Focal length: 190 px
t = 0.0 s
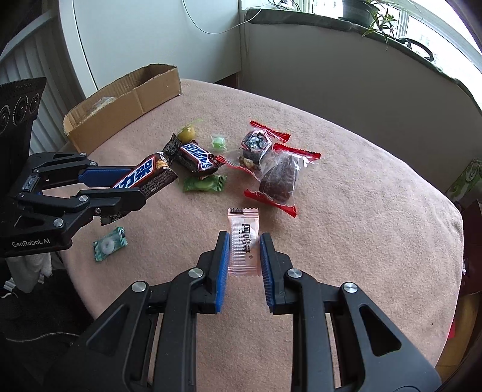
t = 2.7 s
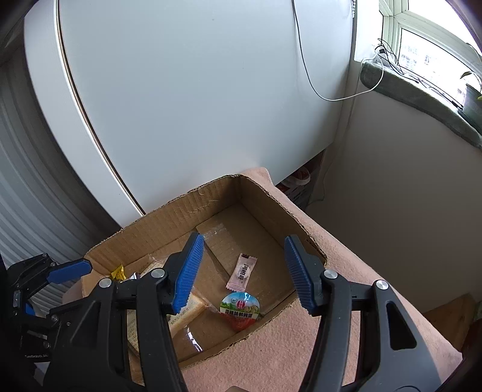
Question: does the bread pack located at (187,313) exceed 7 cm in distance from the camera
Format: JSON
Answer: {"result": true}

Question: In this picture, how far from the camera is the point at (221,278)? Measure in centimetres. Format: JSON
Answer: {"result_cm": 21.2}

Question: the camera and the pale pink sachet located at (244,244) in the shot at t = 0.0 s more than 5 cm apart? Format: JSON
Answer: {"result": true}

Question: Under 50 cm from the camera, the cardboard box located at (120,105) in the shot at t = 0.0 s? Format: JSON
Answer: {"result": true}

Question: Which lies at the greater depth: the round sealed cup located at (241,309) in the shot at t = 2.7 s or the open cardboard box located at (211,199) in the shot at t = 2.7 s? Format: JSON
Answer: {"result": "open cardboard box"}

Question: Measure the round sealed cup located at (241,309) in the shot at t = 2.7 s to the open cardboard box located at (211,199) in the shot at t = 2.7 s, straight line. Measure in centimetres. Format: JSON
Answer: {"result_cm": 14.9}

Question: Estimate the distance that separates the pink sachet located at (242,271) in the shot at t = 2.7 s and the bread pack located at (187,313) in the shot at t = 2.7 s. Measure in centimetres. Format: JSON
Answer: {"result_cm": 8.4}

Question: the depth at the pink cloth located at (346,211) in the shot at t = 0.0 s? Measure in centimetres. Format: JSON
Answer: {"result_cm": 17.7}

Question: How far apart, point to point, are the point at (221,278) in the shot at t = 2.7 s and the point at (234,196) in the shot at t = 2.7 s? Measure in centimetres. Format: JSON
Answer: {"result_cm": 11.8}

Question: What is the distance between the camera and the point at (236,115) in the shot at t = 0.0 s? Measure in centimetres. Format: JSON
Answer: {"result_cm": 28.1}

